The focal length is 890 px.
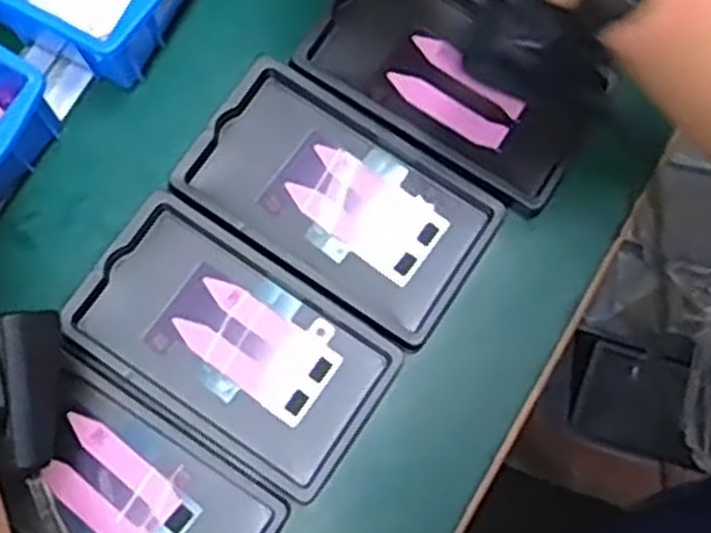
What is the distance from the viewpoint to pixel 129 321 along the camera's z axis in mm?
468

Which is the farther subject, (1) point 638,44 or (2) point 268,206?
(2) point 268,206

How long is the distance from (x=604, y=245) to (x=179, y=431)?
0.807 feet

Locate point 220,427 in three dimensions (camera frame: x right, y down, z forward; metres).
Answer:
(-0.070, 0.083, 0.457)

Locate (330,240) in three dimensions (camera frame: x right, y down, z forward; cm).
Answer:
(-1.4, -1.4, 48.1)

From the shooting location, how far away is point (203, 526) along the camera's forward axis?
0.448m

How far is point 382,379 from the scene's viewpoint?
1.519 ft

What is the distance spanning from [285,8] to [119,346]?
209 millimetres

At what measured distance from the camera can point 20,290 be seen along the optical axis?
0.459 m

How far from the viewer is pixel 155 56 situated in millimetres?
497

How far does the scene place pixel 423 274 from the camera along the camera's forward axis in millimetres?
478

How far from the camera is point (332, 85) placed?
48.9 centimetres

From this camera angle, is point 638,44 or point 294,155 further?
point 294,155

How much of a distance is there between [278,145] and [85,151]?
10.6 cm

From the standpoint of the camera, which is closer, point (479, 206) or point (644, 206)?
point (479, 206)

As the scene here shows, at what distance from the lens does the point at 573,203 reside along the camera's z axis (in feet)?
1.604

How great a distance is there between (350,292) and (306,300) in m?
0.024

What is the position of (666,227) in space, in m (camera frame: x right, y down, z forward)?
(0.288, -0.037, 0.840)

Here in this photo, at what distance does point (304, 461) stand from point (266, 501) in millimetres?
27

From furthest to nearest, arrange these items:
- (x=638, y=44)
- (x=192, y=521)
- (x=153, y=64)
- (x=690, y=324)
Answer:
(x=690, y=324)
(x=153, y=64)
(x=192, y=521)
(x=638, y=44)

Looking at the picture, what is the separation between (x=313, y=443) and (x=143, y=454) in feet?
0.283

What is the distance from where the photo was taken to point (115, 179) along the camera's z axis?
490mm

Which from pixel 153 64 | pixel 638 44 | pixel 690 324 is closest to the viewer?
pixel 638 44
